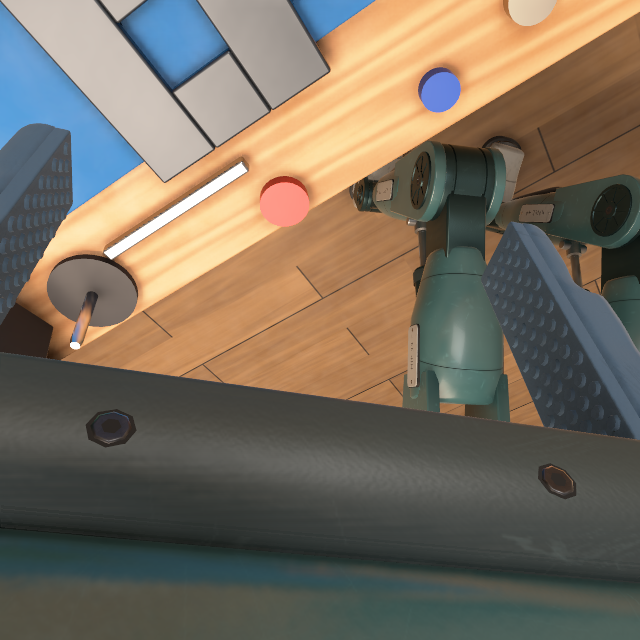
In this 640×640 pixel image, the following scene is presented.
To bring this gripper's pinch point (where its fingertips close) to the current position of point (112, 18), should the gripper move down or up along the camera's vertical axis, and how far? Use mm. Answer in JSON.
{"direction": "up", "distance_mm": 144}

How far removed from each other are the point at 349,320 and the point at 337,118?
1108 millimetres

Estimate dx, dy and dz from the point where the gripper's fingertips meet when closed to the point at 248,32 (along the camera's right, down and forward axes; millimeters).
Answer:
(-36, -140, 189)

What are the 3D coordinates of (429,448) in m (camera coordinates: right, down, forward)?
(0.013, 0.015, 0.067)

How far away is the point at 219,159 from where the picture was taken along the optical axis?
40.4 centimetres

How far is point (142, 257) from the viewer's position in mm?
449

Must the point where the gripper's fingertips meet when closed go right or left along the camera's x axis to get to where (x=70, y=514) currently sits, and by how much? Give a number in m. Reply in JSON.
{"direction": "left", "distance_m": 0.016}

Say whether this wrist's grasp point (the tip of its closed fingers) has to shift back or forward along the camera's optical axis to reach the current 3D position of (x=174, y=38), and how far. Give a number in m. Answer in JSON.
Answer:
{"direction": "forward", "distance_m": 0.194}

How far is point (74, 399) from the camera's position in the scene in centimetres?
6.0

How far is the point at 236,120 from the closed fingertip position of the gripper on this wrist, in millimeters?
248

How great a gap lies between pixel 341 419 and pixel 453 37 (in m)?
0.364

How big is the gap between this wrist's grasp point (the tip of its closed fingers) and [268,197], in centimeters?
27.4

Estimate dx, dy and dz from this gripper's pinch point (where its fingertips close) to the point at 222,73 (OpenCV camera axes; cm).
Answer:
(-5.4, -12.2, 20.2)

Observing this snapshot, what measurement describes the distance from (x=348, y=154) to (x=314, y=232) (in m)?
0.905

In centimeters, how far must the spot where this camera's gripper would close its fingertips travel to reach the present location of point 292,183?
26.9

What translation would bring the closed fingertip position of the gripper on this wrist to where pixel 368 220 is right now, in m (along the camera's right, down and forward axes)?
(0.115, -0.196, 1.153)

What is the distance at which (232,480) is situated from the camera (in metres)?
0.057

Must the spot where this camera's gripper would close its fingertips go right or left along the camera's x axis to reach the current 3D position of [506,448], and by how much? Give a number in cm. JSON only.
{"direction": "right", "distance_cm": 2.8}

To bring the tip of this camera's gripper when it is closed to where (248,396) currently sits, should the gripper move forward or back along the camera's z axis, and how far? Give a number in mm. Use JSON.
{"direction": "back", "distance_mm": 84}

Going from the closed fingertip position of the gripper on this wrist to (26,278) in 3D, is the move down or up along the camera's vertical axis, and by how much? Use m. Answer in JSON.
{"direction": "down", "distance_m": 0.020}
